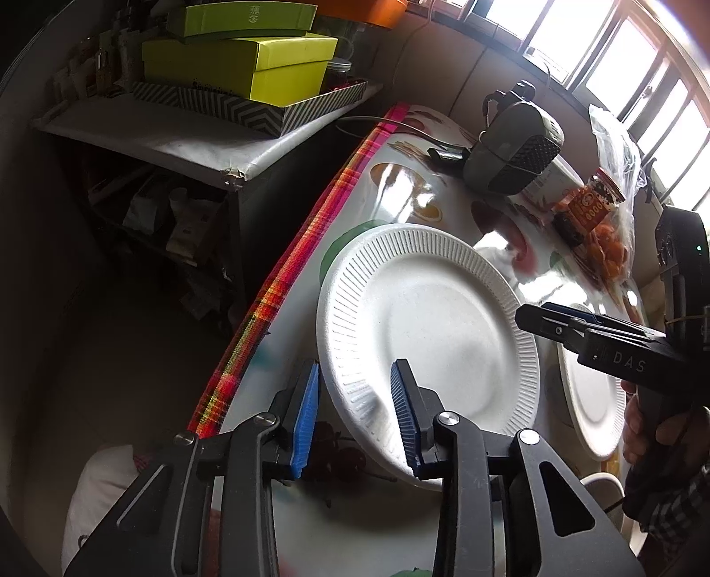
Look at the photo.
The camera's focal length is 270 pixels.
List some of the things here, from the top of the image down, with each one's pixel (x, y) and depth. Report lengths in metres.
1. glass jar: [336, 76], 0.305 m
2. gray electronic device: [522, 140], 0.199 m

